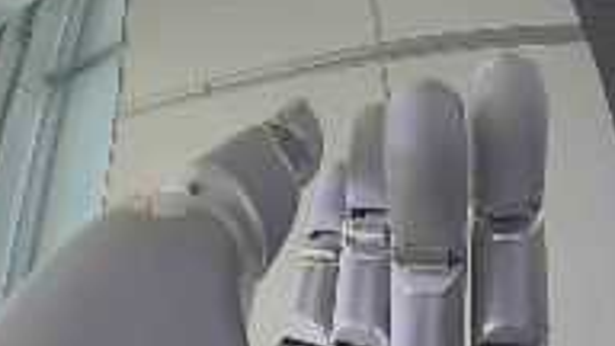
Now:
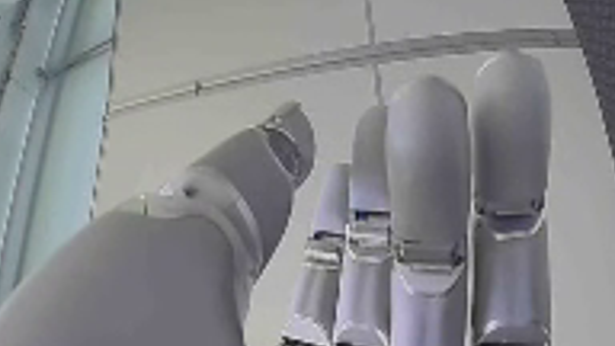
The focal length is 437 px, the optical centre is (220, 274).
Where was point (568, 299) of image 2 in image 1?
[576, 290]
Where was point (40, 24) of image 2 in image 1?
[46, 29]
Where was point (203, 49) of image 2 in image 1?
[212, 50]
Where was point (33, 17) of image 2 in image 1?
[40, 22]
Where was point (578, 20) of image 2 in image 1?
[581, 9]
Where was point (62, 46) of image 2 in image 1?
[69, 51]
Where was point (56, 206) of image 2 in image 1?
[65, 208]
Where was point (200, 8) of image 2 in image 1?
[208, 9]
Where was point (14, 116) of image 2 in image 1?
[23, 120]
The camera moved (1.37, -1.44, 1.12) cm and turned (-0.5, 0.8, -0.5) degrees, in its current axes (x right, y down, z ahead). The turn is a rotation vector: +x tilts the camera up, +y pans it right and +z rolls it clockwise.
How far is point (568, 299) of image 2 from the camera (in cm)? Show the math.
Match in image 1: (576, 290)
Lens distortion: too large to triangulate
Depth ≈ 72.3 cm
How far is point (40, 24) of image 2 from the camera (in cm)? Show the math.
Match in image 1: (46, 29)
Lens distortion: too large to triangulate
Depth ≈ 202.3 cm
